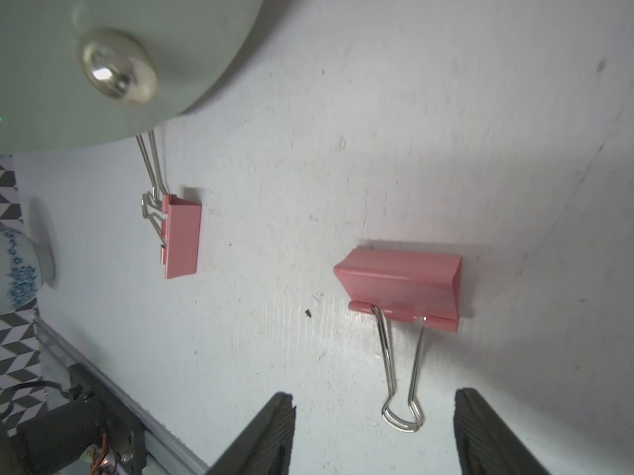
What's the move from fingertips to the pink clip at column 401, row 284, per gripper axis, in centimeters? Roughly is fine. right 1 centimetre; up 3 centimetres; forward 2 centimetres
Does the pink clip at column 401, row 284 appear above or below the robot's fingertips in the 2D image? above
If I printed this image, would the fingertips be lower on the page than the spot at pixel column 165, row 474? no
